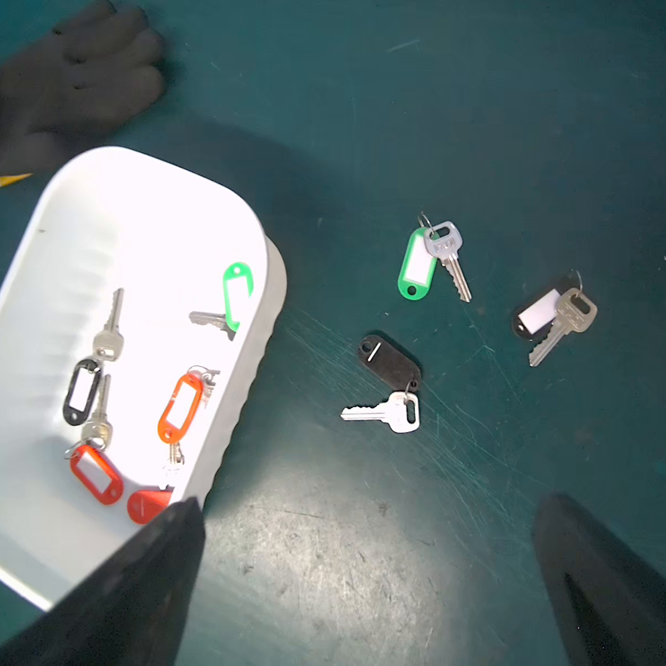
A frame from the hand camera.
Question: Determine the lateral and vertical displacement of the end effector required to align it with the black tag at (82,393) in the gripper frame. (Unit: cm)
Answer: Left by 21.9 cm, down by 8.6 cm.

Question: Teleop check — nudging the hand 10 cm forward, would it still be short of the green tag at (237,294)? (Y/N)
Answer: Y.

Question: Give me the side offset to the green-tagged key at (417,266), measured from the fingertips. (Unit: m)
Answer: Right by 0.032 m.

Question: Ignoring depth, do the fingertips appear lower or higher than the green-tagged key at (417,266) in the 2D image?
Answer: Lower.

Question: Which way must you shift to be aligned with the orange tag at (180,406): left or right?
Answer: Left.

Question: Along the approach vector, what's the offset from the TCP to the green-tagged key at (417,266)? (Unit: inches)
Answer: 7.3 in.

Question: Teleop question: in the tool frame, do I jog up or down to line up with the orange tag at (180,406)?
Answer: Down.

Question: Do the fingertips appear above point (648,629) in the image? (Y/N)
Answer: Y.

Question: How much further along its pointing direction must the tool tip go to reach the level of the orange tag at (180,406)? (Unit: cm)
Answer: 15.6 cm.

